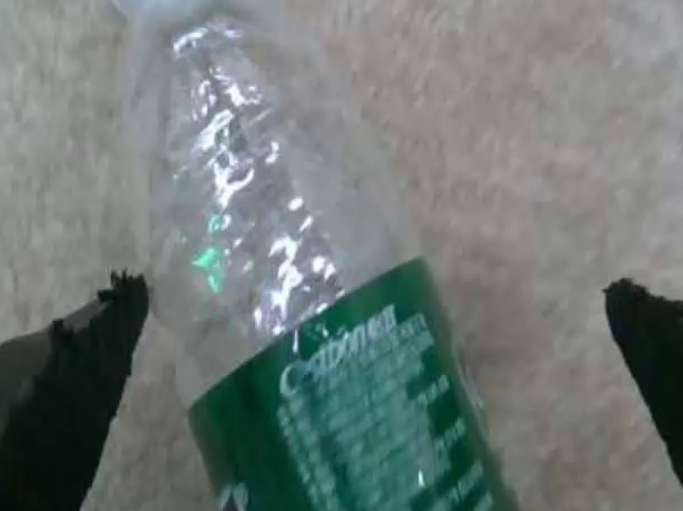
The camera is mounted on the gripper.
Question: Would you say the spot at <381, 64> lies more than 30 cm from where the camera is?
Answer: No

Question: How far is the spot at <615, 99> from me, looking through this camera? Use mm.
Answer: About 167 mm

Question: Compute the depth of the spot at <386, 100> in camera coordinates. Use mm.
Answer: About 159 mm

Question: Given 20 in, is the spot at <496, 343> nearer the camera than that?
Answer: Yes

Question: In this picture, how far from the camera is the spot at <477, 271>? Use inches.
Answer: About 6.1 in

